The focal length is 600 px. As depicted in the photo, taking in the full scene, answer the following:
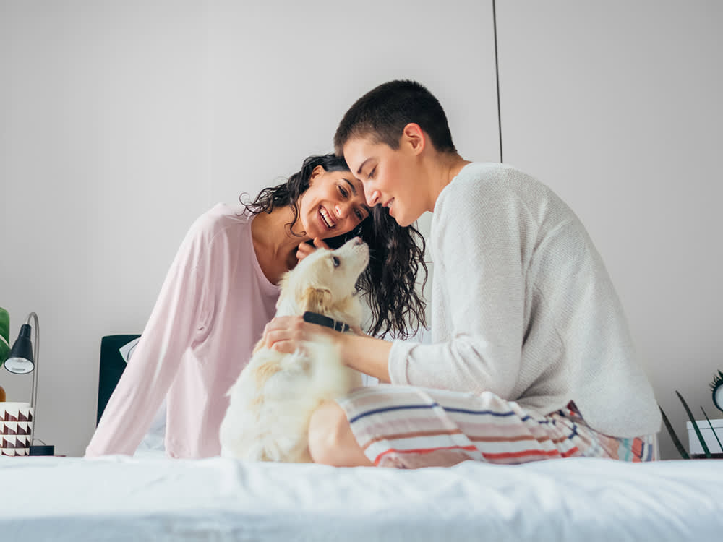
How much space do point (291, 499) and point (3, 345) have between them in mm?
1913

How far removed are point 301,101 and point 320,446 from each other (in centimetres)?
162

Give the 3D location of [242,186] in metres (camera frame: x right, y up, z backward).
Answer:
(-0.43, 0.31, -2.16)

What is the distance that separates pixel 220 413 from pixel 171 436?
16 cm

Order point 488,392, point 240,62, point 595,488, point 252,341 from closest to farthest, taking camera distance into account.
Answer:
1. point 595,488
2. point 488,392
3. point 252,341
4. point 240,62

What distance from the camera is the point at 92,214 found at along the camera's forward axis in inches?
93.4

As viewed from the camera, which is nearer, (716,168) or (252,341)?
(252,341)

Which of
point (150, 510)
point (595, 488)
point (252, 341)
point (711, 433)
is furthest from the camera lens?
point (711, 433)

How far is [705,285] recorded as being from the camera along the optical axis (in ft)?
6.93

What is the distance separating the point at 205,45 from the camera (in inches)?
95.3

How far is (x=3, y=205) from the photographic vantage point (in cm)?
244

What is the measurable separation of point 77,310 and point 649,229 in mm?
2150

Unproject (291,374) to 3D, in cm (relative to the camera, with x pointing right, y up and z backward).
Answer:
(-11, -16, -91)

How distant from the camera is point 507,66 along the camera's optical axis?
2.20 meters

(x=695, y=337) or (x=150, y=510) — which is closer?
(x=150, y=510)

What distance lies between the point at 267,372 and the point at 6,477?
376 millimetres

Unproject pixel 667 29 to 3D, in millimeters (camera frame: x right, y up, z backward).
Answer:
(1144, 904, -2242)

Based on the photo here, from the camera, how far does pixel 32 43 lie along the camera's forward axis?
2.53 meters

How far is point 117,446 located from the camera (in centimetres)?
128

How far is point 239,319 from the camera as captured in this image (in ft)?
5.07

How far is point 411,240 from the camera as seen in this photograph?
5.61 ft

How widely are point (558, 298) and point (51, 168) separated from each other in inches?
87.5

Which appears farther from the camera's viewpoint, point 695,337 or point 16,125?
point 16,125
